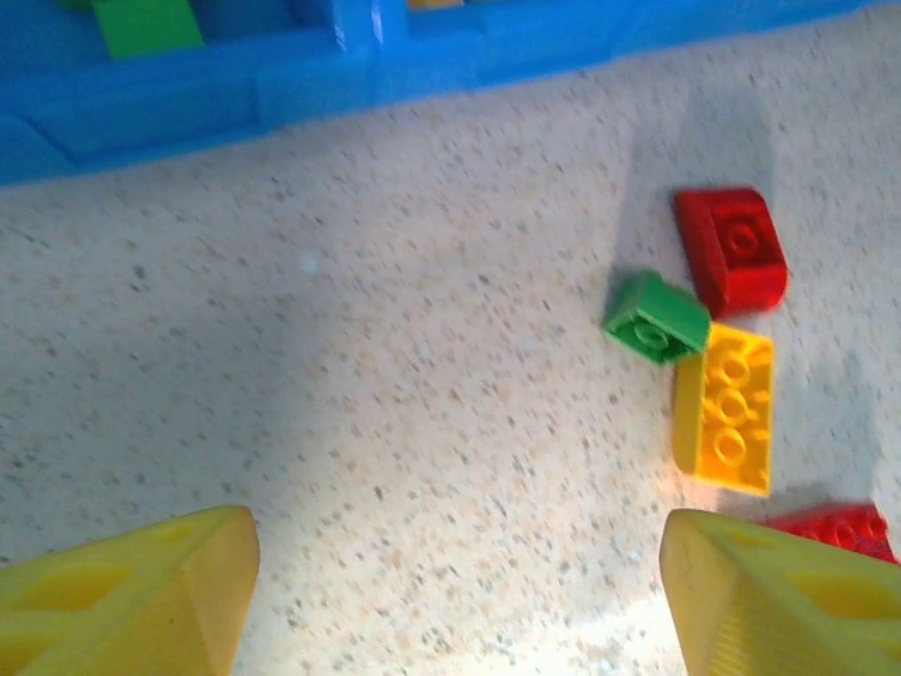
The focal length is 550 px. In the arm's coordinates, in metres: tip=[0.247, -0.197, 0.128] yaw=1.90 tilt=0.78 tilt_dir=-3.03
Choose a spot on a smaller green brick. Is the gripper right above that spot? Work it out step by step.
Smaller green brick: at (658, 317)
Where the gripper would land: (392, 515)
Error right in the picture ≈ 0.097 m
Error up in the picture ≈ 0.075 m
Picture right, in the arm's axes = (cos(yaw), sin(yaw)) = (cos(1.90), sin(1.90)) = (-0.323, 0.946)
Picture up, in the arm's axes = (-sin(yaw), cos(yaw)) = (-0.946, -0.323)
Move = error right × picture right + error up × picture up = 0.097 × (-0.323, 0.946) + 0.075 × (-0.946, -0.323) = (-0.102, 0.068) m
Target = tip + move = (0.247, -0.197) + (-0.102, 0.068) = (0.145, -0.129) m
Distance to move = √((-0.102)² + 0.068²) = 0.123 m
Lined up (within 0.02 m)? 0.123 ≥ 0.02, so no
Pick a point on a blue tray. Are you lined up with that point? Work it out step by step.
Blue tray: at (279, 62)
Where the gripper would land: (392, 515)
Error right in the picture ≈ -0.048 m
Error up in the picture ≈ 0.143 m
Picture right, in the arm's axes = (cos(yaw), sin(yaw)) = (cos(1.90), sin(1.90)) = (-0.323, 0.946)
Picture up, in the arm's axes = (-sin(yaw), cos(yaw)) = (-0.946, -0.323)
Move = error right × picture right + error up × picture up = -0.048 × (-0.323, 0.946) + 0.143 × (-0.946, -0.323) = (-0.120, -0.092) m
Target = tip + move = (0.247, -0.197) + (-0.120, -0.092) = (0.127, -0.289) m
Distance to move = √((-0.120)² + (-0.092)²) = 0.151 m
Lined up (within 0.02 m)? 0.151 ≥ 0.02, so no
